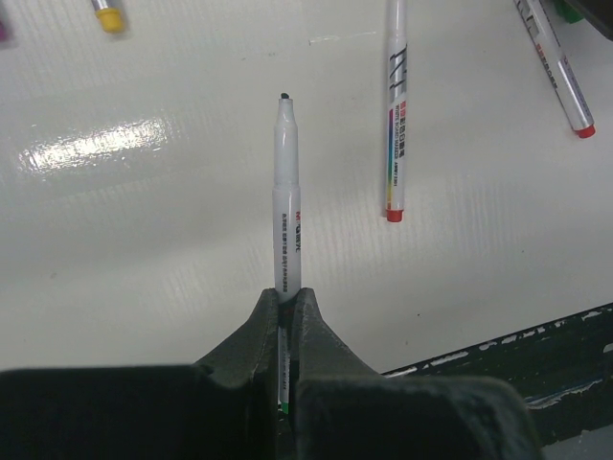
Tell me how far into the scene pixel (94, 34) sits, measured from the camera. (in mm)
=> 173 mm
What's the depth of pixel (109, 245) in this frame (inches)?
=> 8.0 in
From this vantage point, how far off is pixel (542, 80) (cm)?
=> 22.0 cm
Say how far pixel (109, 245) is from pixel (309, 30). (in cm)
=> 15.6 cm
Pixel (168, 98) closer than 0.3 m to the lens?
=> Yes
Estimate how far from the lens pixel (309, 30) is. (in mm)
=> 189 mm
